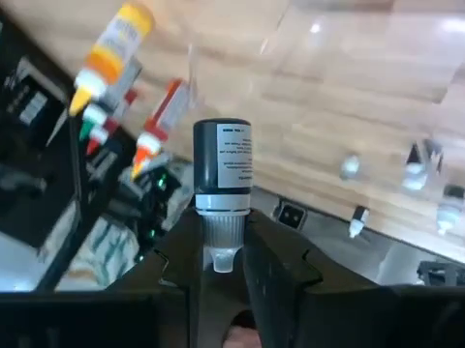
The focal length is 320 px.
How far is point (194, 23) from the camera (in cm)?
28.8
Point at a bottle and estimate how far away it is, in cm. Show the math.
Pixel: (132, 24)
Edges: (91, 50), (122, 71)
Size in the image = √((122 - 91)² + (71 - 50)²) = 37 px
True size ≈ 3.3 cm
Distance = focal length × true size / size in the image = 320 × 3.3 / 37 = 28.5 cm
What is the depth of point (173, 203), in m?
1.026
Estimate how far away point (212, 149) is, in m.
0.096
